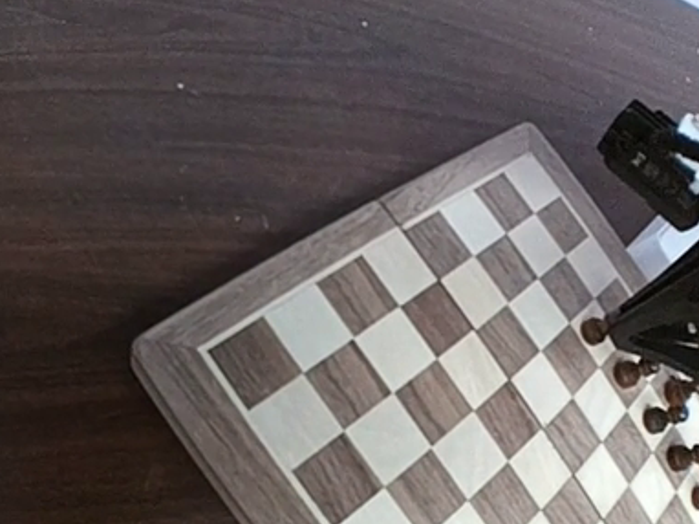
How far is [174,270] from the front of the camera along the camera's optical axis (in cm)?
28.7

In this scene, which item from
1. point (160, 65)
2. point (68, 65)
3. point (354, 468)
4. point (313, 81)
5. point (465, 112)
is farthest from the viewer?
point (465, 112)

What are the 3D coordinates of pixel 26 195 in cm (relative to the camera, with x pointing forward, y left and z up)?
(27.6, 15.8, 3.7)

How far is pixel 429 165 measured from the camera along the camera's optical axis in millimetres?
371

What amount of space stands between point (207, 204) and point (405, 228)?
0.101 metres

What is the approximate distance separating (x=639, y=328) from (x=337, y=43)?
25.5 centimetres

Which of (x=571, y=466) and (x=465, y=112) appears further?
(x=465, y=112)

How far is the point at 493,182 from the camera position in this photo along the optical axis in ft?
1.149

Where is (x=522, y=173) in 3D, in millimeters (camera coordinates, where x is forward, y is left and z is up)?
(364, -105, 55)

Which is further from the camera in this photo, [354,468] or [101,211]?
[101,211]

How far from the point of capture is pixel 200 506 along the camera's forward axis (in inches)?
9.65

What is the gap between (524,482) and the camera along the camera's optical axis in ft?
0.908

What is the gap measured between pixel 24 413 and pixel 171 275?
0.308 ft

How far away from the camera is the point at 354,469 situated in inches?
9.90

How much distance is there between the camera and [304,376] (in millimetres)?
261

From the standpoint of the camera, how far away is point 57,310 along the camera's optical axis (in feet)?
0.849

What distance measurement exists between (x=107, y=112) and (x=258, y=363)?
16.4cm

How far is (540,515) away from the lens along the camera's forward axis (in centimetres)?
27.3

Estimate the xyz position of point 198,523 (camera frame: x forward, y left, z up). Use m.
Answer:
(0.242, 0.065, -0.111)

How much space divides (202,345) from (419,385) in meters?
0.101

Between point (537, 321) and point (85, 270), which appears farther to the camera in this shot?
point (537, 321)

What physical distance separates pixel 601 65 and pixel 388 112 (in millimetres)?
248

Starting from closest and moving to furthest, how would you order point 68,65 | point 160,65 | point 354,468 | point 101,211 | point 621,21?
point 354,468 → point 101,211 → point 68,65 → point 160,65 → point 621,21
